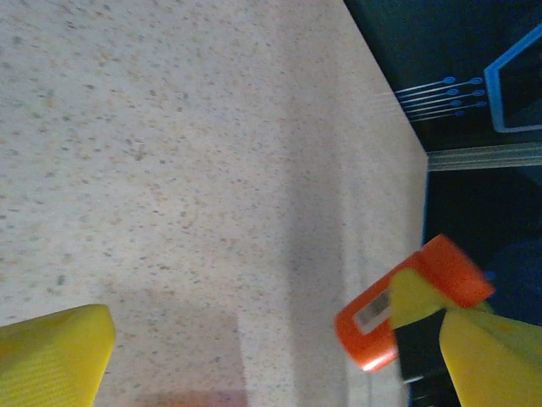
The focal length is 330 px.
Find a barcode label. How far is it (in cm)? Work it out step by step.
Position in the image: (375, 313)
Endpoints: (369, 304), (383, 321)
Size in the image = √((383 − 369)² + (321 − 304)²) = 22 px
Physical size ≈ 1.5 cm
Distance = focal length × physical size / size in the image = 330 × 1.5 / 22 = 22.5 cm
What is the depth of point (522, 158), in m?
0.71
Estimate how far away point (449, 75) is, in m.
0.56
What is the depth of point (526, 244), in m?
0.68
